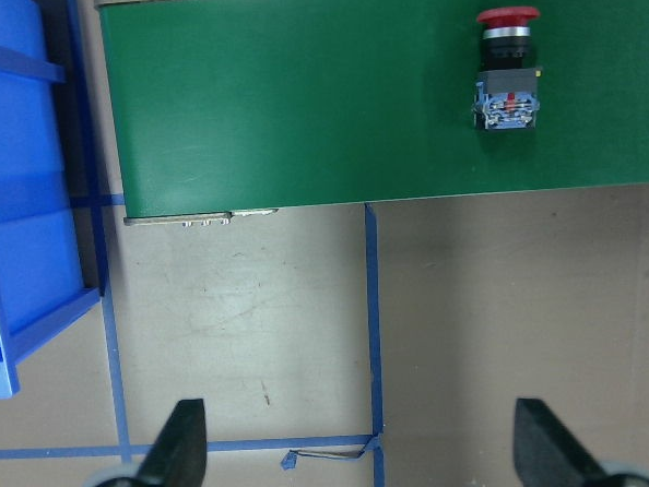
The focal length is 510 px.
In the left-right direction, the blue bin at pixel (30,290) is displaced from the claw by 23 cm to the left.
Along the tool axis, the blue bin sits beyond the tool tip by 20 cm.
